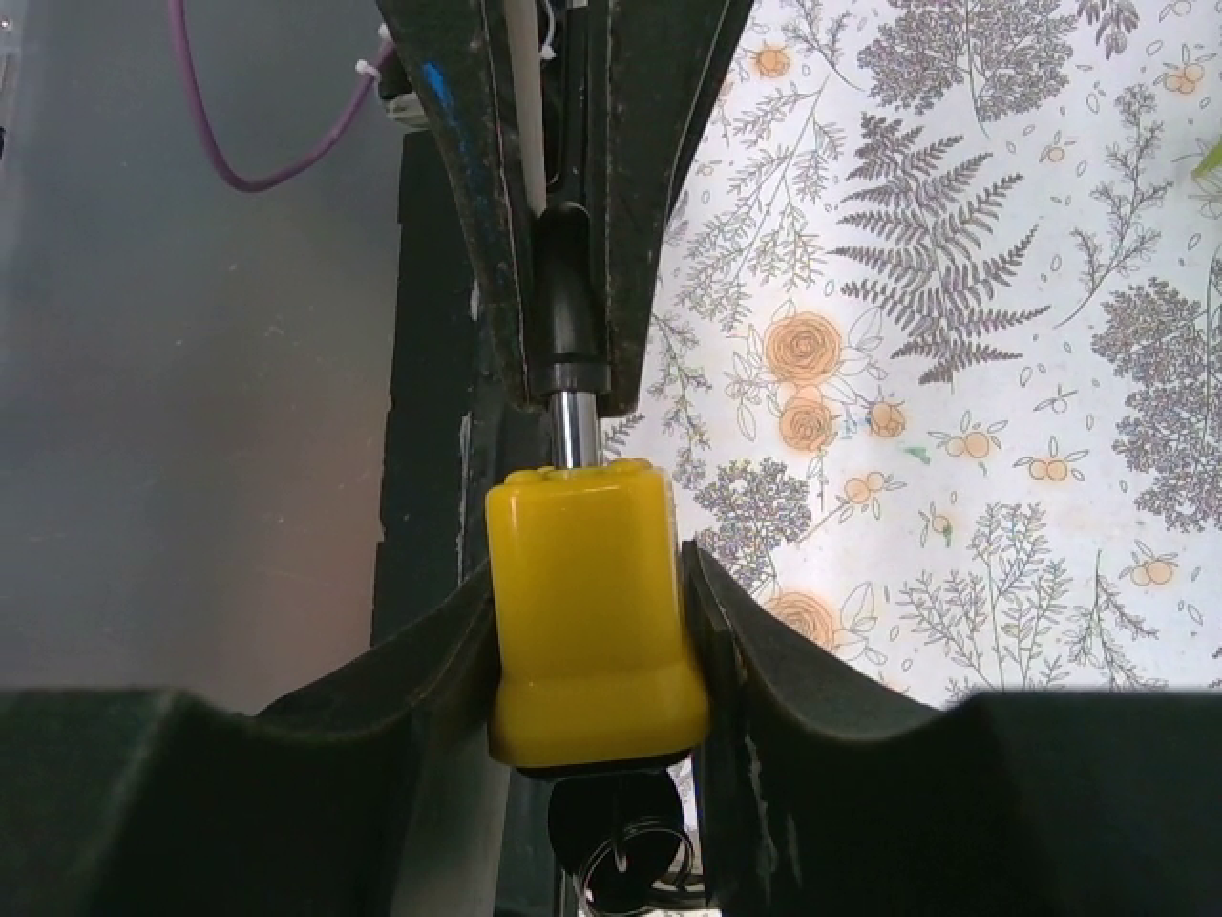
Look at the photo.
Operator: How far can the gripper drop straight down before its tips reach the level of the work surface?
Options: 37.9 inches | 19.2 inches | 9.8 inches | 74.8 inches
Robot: 9.8 inches
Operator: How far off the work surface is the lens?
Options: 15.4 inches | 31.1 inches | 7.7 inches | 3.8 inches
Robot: 15.4 inches
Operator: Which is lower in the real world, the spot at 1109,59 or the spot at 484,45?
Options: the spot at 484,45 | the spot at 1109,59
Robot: the spot at 1109,59
